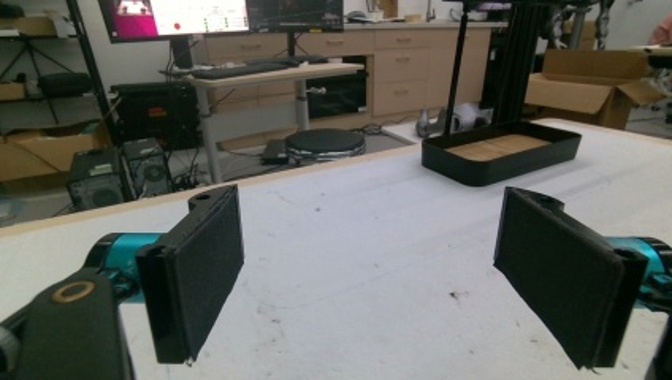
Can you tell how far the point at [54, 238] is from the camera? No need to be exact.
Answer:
0.3m
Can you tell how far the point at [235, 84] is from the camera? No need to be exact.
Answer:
1.4m
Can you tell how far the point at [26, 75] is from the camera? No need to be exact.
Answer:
2.3m
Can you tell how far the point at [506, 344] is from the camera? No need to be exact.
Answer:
0.2m
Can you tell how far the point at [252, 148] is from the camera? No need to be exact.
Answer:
2.1m
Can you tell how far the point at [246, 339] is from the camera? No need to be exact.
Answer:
0.2m
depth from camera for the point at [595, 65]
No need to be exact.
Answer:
1.8m
